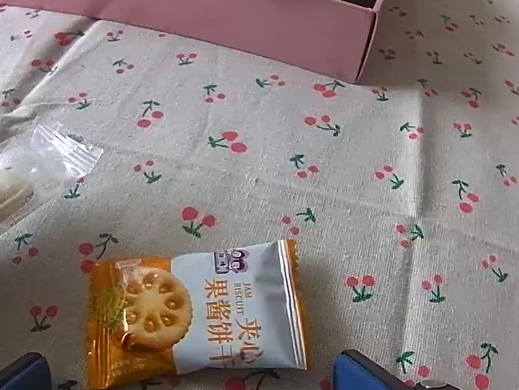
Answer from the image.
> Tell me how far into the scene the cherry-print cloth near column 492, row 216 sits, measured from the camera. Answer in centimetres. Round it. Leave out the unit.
18
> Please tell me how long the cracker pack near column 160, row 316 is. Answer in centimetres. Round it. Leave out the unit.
7
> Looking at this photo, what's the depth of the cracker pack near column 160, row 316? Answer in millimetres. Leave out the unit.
153
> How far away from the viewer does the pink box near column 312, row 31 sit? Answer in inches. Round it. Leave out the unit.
9
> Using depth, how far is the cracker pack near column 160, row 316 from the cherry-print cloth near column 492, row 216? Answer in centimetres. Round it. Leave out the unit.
15
